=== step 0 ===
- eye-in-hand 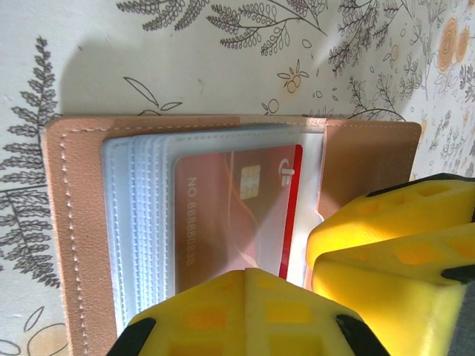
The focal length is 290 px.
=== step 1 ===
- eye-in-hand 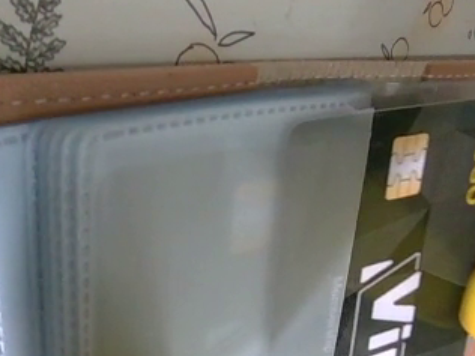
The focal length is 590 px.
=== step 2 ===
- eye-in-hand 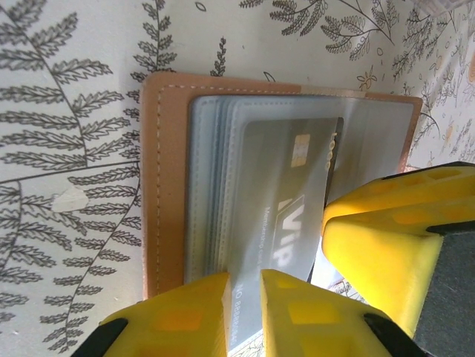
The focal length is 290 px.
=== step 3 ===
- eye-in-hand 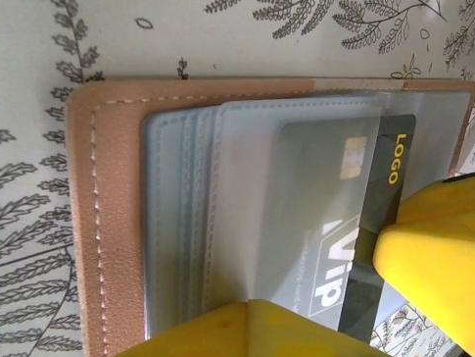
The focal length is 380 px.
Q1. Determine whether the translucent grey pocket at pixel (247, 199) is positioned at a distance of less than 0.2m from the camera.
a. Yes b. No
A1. a

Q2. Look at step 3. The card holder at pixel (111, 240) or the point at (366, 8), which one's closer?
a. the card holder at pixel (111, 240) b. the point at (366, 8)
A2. a

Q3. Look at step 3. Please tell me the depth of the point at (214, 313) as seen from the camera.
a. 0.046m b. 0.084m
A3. b

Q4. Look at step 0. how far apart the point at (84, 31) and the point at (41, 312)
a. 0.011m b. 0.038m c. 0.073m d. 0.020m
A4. c

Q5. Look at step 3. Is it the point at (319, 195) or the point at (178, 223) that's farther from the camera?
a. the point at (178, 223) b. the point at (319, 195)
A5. b

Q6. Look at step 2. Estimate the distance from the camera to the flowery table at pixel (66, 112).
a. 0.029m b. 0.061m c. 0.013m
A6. b

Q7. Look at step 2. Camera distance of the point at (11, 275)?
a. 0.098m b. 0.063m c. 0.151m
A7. b

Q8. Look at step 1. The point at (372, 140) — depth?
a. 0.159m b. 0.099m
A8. b

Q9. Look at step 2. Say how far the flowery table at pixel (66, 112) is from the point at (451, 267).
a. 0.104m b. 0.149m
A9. a

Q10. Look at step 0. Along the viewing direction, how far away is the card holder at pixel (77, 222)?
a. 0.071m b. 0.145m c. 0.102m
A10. a

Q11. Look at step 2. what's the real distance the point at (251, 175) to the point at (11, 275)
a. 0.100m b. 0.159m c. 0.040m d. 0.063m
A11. d

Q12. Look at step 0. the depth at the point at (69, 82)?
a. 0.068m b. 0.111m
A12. a

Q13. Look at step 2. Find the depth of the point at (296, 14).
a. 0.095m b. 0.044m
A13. a

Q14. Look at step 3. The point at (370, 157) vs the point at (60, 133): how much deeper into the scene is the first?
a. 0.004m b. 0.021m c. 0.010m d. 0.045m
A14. d

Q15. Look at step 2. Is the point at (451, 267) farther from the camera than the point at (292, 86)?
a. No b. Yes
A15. a

